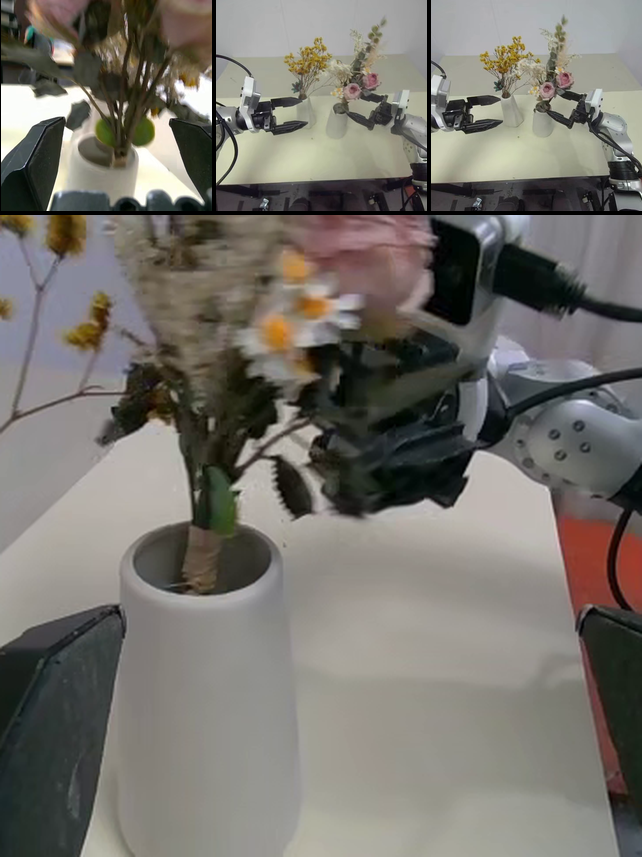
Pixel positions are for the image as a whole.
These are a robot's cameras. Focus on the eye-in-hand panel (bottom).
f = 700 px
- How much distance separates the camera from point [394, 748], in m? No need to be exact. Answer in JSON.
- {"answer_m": 0.35}
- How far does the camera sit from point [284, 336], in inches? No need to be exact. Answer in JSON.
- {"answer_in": 8}
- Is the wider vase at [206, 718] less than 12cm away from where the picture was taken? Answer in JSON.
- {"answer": false}
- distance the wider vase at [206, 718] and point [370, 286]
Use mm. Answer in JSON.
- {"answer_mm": 150}
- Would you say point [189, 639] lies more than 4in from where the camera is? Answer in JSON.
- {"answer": true}
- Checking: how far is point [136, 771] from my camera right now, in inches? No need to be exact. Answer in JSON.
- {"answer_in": 10}
